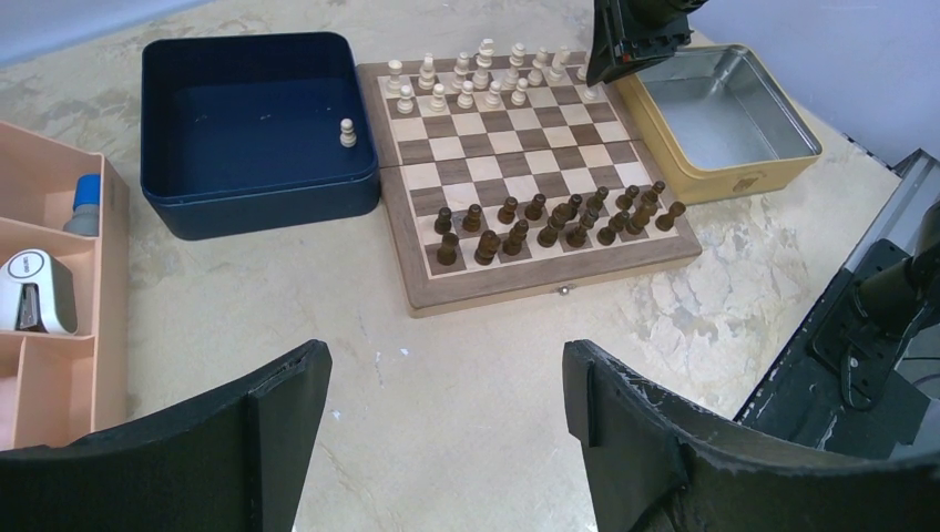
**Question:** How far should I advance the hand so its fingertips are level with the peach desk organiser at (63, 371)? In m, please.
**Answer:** 0.084

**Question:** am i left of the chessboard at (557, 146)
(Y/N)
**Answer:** Y

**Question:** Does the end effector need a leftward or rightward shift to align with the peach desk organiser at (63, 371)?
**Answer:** left

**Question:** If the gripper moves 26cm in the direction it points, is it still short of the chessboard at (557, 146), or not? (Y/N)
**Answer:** Y

